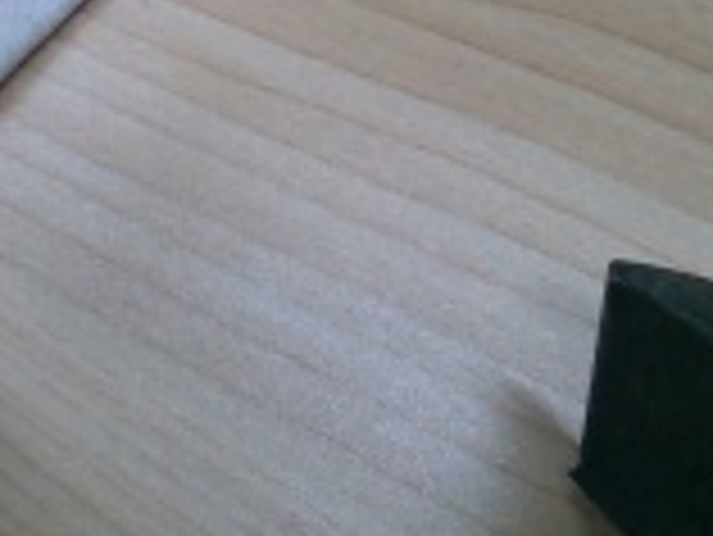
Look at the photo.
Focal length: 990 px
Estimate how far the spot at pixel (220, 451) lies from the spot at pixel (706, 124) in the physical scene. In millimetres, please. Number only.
78
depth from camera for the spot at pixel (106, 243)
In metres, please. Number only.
0.11
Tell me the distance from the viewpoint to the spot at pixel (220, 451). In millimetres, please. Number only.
105
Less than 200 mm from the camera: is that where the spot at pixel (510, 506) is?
yes
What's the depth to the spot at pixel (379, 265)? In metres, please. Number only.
0.12
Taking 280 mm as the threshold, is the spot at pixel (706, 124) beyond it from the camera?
no
